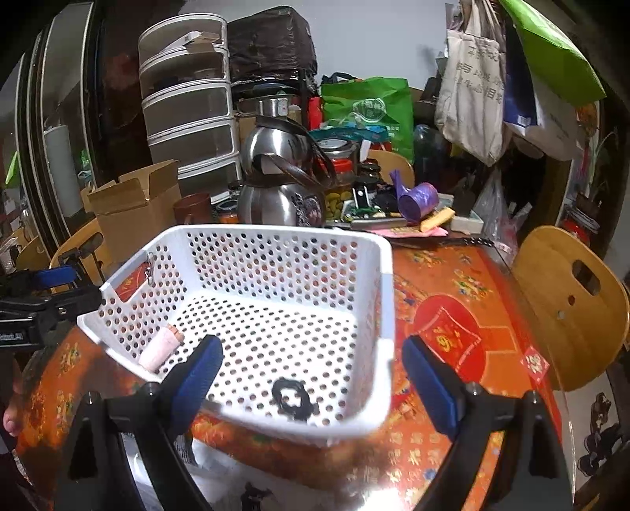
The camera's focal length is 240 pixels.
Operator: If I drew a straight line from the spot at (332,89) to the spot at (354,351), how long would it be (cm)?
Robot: 101.7cm
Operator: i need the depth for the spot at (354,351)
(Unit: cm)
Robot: 27.1cm
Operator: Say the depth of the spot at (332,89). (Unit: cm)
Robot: 80.9cm
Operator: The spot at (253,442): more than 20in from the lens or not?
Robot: no
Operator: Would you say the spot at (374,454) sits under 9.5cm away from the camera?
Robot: no
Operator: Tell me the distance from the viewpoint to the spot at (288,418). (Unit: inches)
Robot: 8.1in
